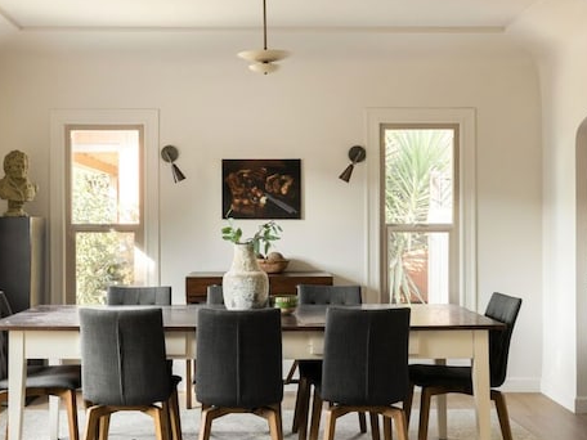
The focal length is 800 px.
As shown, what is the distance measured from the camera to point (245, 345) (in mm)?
3753

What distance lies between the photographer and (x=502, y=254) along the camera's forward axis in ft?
21.6

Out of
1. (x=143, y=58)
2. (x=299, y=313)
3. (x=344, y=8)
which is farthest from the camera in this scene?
(x=143, y=58)

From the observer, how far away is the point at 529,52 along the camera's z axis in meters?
6.44

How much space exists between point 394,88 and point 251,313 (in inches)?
133

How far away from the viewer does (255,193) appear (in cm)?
650

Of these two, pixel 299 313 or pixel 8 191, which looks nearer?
pixel 299 313

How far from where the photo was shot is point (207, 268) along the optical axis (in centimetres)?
648

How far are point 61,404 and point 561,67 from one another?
14.8 feet

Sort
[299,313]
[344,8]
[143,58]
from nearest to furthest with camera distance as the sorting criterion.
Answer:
[299,313]
[344,8]
[143,58]

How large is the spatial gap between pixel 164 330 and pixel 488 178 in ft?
11.7

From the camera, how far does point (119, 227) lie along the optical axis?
21.4ft

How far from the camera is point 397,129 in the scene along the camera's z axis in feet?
21.7

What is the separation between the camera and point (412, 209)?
6.62 m

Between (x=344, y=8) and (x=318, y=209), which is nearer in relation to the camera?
(x=344, y=8)

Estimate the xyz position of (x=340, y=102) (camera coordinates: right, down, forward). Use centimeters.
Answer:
(38, -96, 655)

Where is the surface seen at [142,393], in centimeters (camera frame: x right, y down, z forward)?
(-72, 82, 380)

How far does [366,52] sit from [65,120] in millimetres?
2475

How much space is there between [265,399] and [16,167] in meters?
3.22

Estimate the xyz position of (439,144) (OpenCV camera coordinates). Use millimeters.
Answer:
(1192, -615, 6628)

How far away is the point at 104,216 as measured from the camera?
21.4ft

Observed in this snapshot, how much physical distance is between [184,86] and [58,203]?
1392mm

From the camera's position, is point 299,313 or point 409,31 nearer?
point 299,313
